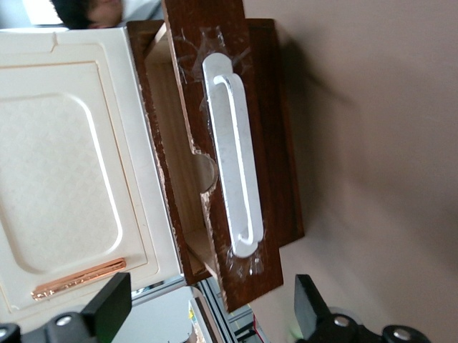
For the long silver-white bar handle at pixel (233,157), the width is 0.04m.
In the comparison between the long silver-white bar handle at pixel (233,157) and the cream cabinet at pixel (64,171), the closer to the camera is the long silver-white bar handle.
